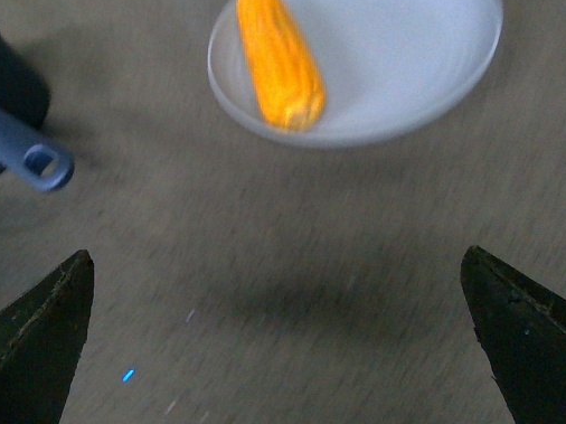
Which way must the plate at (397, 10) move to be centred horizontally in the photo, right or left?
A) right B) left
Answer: B)
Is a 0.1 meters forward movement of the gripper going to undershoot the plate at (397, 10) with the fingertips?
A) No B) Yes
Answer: B)
